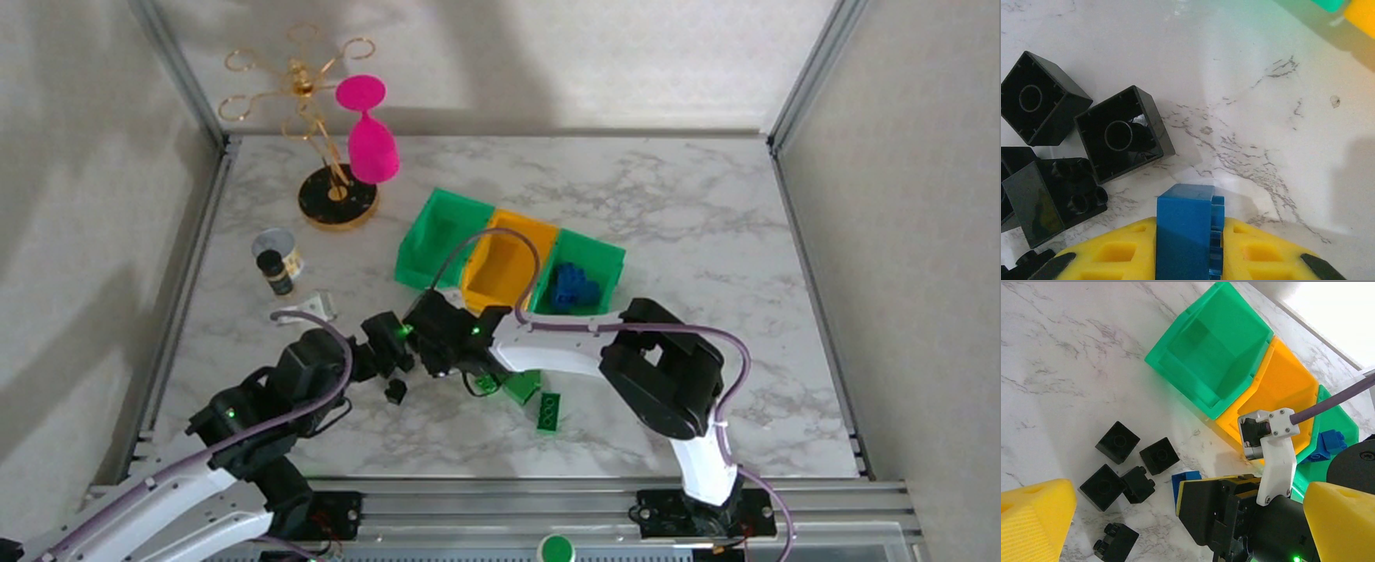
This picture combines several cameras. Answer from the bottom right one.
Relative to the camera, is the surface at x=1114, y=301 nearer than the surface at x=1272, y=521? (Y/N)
N
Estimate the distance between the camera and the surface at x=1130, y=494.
0.23 metres from the camera.
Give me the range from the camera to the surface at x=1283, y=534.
Depth: 0.16 metres.
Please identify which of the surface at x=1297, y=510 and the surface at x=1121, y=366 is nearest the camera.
The surface at x=1297, y=510 is nearer.
